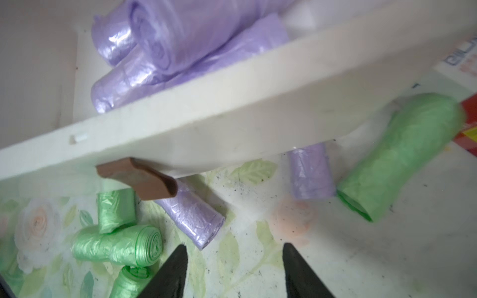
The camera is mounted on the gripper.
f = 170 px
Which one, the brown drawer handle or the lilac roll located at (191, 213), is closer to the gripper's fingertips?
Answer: The brown drawer handle.
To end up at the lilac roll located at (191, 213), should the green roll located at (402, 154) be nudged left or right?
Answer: Left.
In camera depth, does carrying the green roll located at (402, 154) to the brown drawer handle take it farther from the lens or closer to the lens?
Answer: Closer.
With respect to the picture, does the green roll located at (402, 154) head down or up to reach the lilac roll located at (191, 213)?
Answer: Down.
